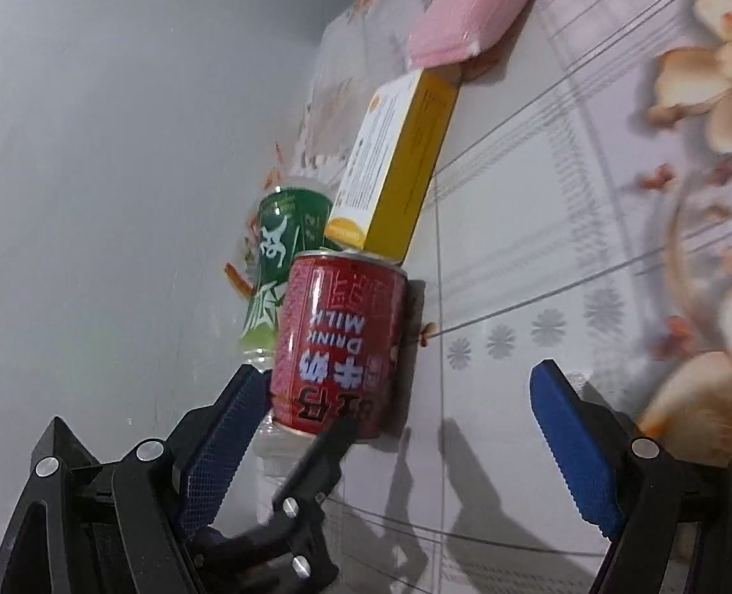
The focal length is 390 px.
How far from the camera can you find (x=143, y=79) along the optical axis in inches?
17.99

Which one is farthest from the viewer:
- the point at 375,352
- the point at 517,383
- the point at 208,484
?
the point at 375,352

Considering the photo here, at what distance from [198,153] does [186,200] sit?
7.5 cm

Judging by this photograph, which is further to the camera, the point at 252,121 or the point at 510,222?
the point at 252,121

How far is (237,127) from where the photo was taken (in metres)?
0.519

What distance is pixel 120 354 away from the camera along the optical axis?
38.4cm

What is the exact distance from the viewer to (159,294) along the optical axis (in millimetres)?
419

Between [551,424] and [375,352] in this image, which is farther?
[375,352]

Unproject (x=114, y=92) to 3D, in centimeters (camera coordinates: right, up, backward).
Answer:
(-37.8, 28.6, -43.1)

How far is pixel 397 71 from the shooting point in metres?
0.292

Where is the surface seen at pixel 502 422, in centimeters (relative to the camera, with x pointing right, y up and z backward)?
(4.8, -4.6, -13.1)

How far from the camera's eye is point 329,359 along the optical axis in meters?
0.177

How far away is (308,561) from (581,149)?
0.184m

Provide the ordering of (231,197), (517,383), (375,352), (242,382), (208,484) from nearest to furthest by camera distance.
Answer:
(208,484) → (242,382) → (517,383) → (375,352) → (231,197)

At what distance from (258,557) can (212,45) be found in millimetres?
693

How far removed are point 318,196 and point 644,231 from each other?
25.2cm

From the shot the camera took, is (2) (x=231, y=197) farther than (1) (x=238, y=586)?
Yes

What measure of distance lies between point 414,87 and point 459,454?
7.18 inches

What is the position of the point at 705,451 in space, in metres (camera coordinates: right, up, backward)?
(0.083, -0.042, -0.065)

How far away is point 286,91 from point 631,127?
60.1 cm

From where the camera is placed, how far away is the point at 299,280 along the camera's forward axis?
19.0 centimetres

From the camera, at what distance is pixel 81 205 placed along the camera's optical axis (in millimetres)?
389

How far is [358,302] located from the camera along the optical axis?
0.181 m
